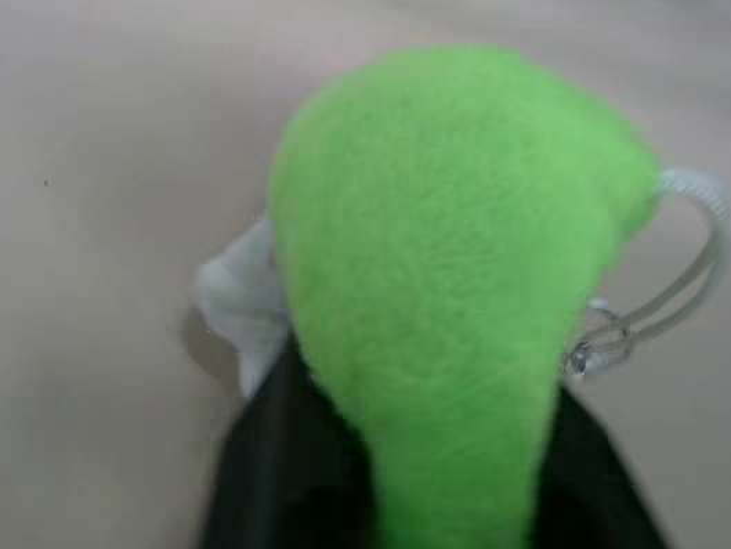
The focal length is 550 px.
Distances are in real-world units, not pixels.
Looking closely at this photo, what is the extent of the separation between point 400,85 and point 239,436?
0.165 feet

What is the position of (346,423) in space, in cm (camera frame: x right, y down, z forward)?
(-0.2, 1.7, 6.2)

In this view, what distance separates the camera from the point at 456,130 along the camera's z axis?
2.69 inches

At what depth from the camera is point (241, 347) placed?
0.333 ft

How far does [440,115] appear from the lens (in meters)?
0.07

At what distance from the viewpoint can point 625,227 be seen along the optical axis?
0.07 metres

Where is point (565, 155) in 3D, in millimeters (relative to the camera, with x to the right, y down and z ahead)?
(25, -15, 70)

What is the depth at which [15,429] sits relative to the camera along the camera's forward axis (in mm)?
94

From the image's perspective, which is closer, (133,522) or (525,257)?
(525,257)

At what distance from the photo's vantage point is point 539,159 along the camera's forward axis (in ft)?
0.22

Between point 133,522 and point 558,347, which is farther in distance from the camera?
point 133,522

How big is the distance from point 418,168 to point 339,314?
0.02m

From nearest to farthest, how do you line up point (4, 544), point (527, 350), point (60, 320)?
point (527, 350) < point (4, 544) < point (60, 320)

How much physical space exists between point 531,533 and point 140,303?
0.285 feet

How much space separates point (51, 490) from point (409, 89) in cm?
8.7

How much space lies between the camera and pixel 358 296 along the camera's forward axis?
62mm

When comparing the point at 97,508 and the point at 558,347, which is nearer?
the point at 558,347

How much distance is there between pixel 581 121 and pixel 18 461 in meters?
0.11

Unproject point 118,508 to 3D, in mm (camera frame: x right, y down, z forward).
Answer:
(-41, 39, 88)

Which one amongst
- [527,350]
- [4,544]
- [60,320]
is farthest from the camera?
[60,320]

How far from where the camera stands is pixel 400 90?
74 mm

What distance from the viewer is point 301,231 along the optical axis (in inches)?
2.76

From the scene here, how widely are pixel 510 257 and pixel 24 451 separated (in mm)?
89
